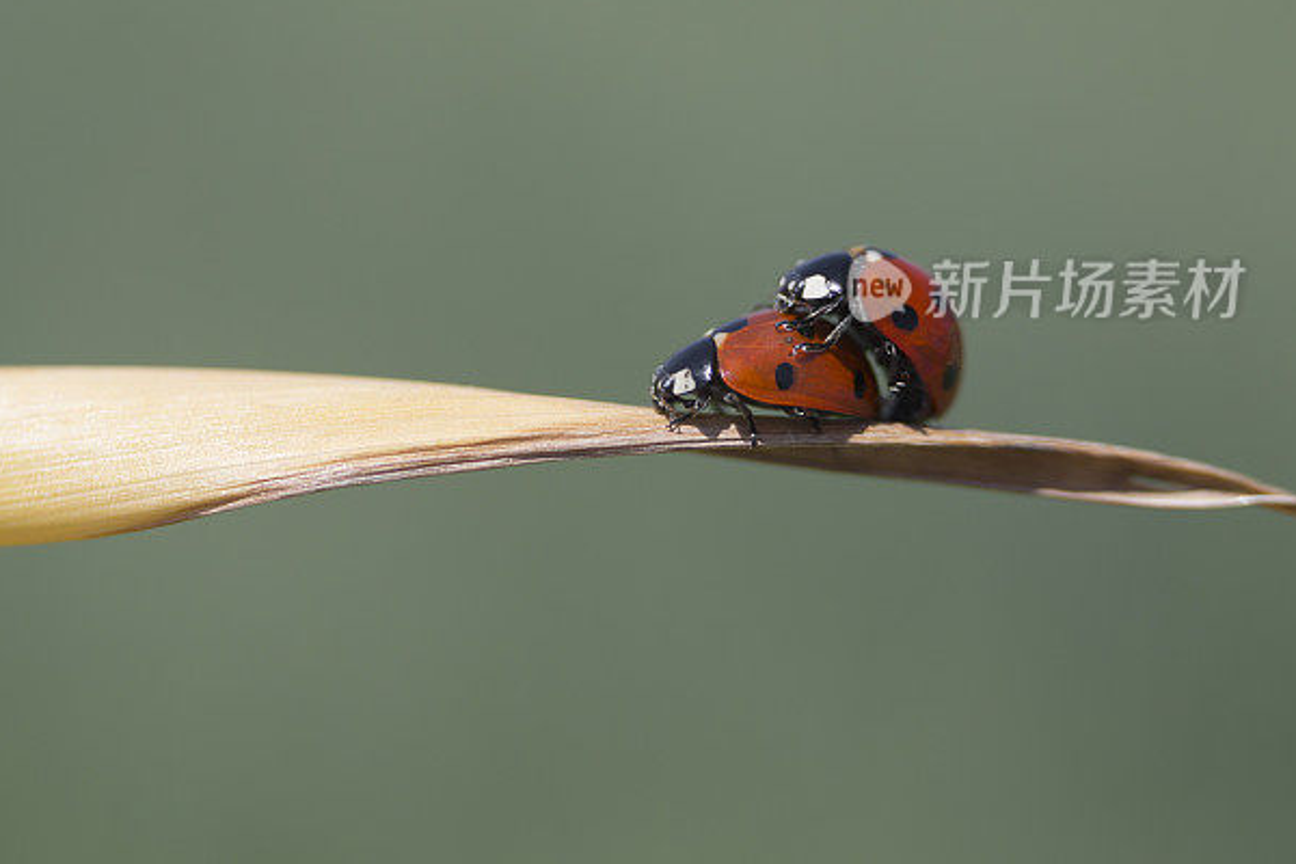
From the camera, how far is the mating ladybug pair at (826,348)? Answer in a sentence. In this image, the depth of the mating ladybug pair at (826,348) is roughly 5.4 cm.
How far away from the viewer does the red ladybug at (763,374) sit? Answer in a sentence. The red ladybug at (763,374) is at a depth of 5.2 cm.
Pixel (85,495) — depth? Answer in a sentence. The camera sees pixel (85,495) at a depth of 3.5 cm.
